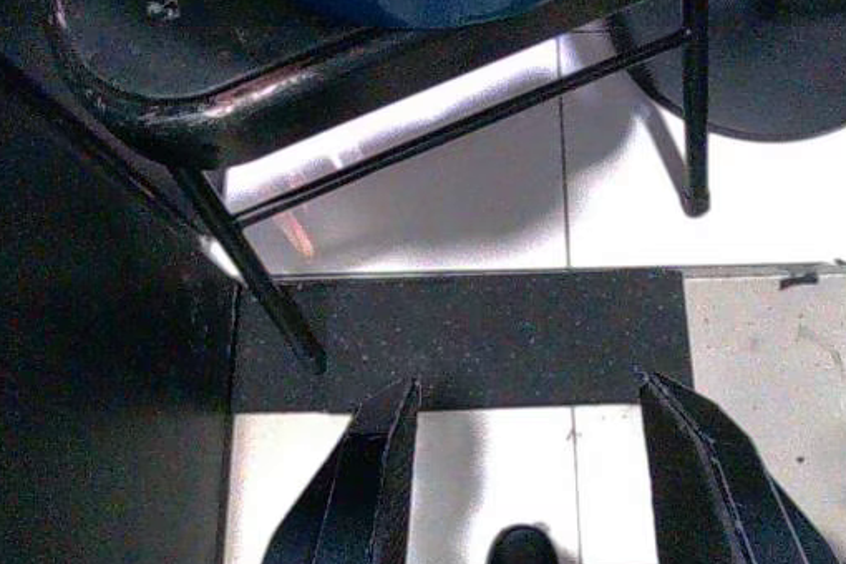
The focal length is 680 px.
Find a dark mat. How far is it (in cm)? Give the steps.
Position in the image: (460, 337)
Endpoints: (241, 350), (685, 334)
Apparent size = sqrt((685 - 241)^2 + (350 - 334)^2) = 444 px
Physical size ≈ 43.9 cm
Distance = focal length * physical size / apparent size = 680 * 43.9 / 444 = 67.2 cm
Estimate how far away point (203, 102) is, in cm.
28.9
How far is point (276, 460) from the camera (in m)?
0.668
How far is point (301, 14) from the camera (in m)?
0.300
